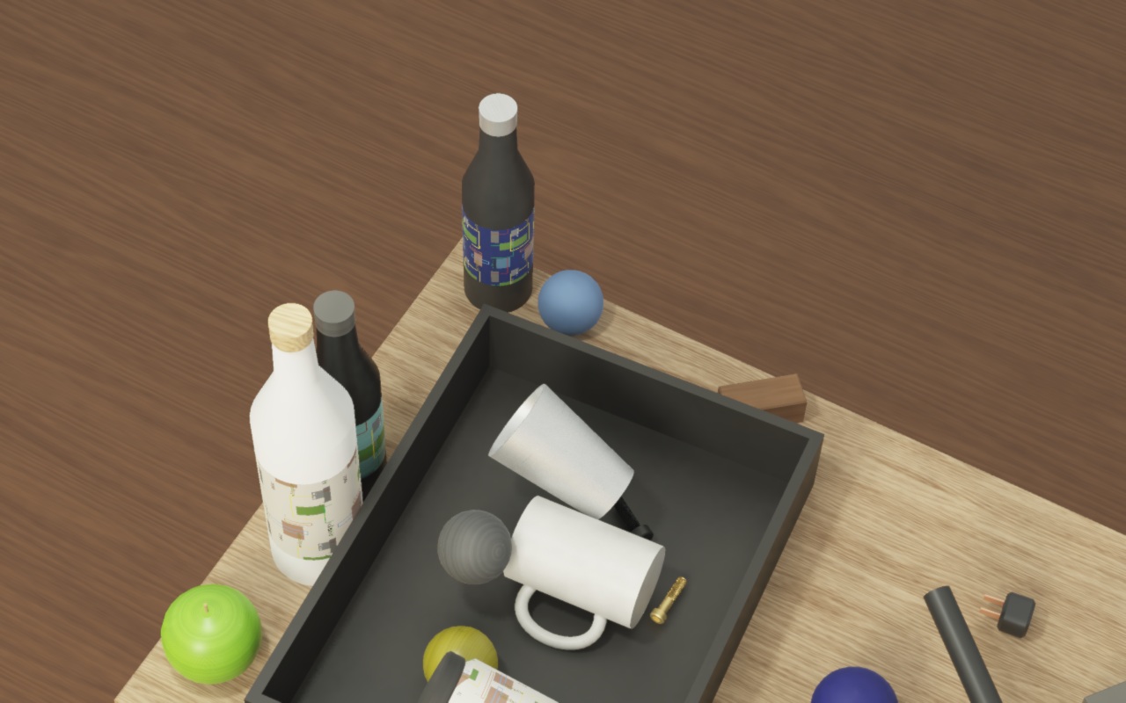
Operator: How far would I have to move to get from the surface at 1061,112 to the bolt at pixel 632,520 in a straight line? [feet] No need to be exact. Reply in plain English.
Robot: I'd say 6 ft.
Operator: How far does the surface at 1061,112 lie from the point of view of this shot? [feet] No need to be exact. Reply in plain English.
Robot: It's about 11 ft away.
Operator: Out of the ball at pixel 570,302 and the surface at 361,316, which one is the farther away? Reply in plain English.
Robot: The surface at 361,316 is the farther one.
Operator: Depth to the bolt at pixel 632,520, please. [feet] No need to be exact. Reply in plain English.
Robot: I'd estimate 6 ft.
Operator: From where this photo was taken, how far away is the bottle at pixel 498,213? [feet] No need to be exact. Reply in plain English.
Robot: Estimated at 6 ft.
